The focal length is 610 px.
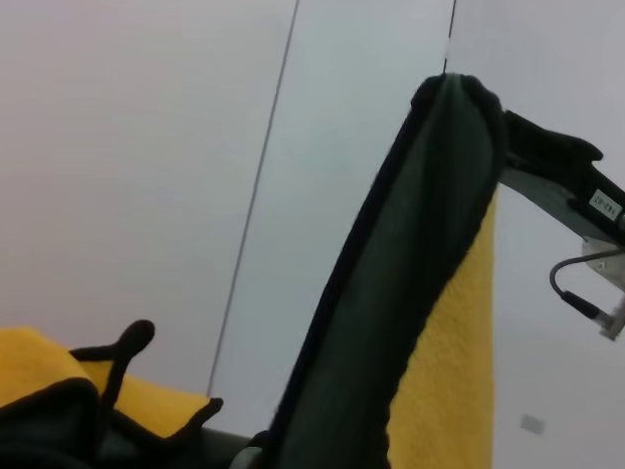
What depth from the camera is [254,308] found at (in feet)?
2.142

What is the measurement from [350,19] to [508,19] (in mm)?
413

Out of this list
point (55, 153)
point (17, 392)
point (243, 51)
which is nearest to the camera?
point (17, 392)

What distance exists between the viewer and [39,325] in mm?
472

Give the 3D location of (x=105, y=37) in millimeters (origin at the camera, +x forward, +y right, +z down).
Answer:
(530, -178, -170)

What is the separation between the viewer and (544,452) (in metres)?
0.822

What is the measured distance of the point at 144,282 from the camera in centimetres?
54.6

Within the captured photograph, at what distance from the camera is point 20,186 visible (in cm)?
46.9

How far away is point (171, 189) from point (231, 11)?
219mm

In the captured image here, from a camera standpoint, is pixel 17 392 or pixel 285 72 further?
pixel 285 72

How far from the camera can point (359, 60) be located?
87.8 cm

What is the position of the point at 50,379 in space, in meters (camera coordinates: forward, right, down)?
(0.309, -0.132, 0.073)

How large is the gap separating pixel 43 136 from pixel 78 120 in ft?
0.114

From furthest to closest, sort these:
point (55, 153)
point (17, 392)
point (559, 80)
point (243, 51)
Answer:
point (559, 80)
point (243, 51)
point (55, 153)
point (17, 392)

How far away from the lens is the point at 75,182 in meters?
0.503

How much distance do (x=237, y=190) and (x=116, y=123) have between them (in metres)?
0.155

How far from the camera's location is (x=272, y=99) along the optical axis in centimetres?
71.5

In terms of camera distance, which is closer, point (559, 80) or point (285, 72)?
point (285, 72)

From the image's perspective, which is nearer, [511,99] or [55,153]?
[55,153]

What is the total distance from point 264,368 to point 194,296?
122 millimetres

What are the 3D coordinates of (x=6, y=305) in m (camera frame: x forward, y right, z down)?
(0.455, -0.227, 0.053)

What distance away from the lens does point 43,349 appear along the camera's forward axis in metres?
0.329

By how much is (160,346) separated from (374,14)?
2.006 feet
